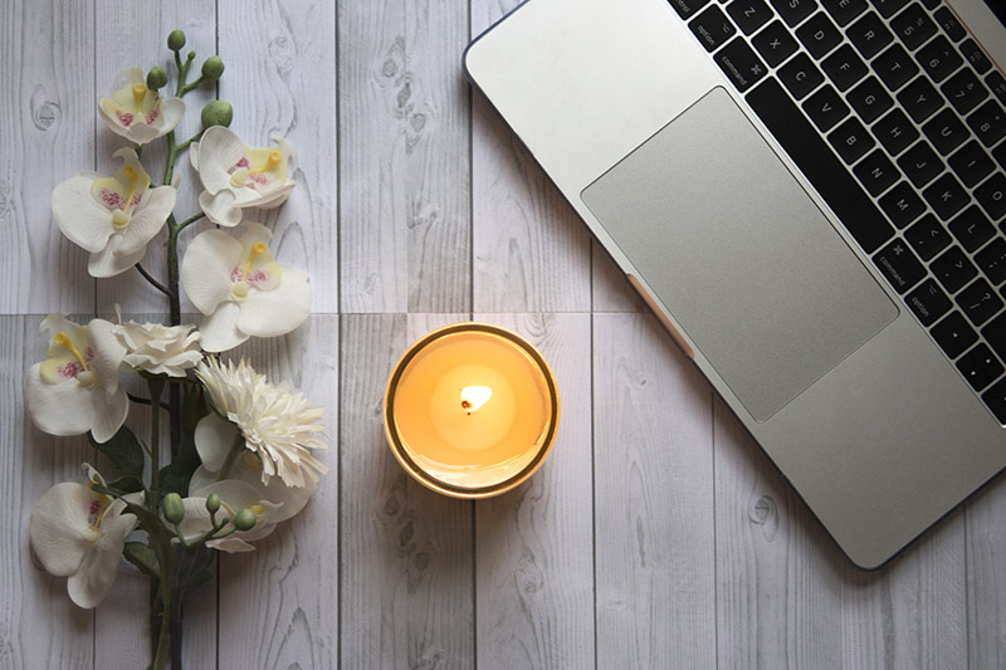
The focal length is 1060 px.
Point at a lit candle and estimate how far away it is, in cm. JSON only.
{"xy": [470, 410], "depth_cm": 47.2}
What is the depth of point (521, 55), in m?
0.476
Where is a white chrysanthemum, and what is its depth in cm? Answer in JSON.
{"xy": [268, 420], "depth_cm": 45.0}
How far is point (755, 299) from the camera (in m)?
0.479
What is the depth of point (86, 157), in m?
0.493
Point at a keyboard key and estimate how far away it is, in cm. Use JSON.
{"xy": [821, 165], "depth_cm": 47.7}
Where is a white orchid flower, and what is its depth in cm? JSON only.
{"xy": [82, 536], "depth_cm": 47.3}
